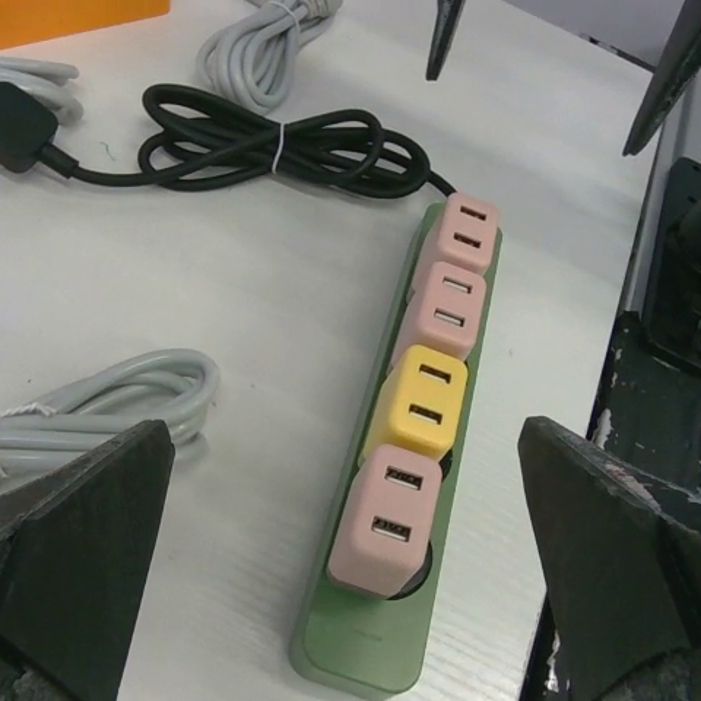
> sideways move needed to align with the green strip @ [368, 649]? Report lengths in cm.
0.7 to the right
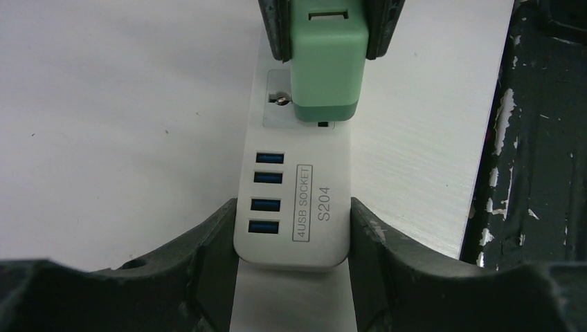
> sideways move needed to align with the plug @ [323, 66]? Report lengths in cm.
1.0 to the right
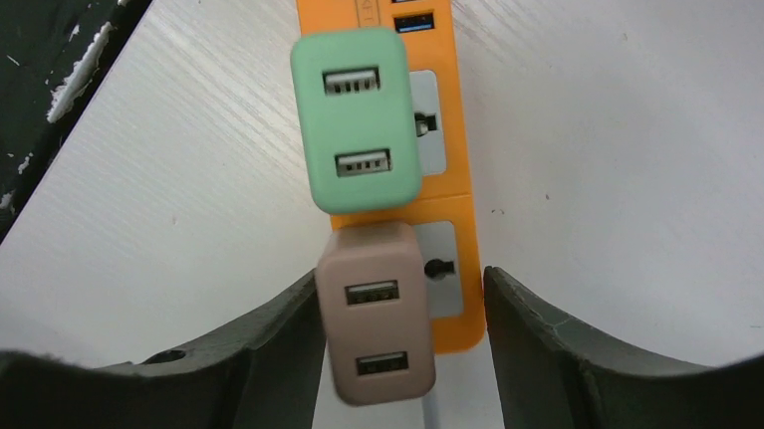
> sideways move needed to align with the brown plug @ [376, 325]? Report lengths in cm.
0.7 to the left
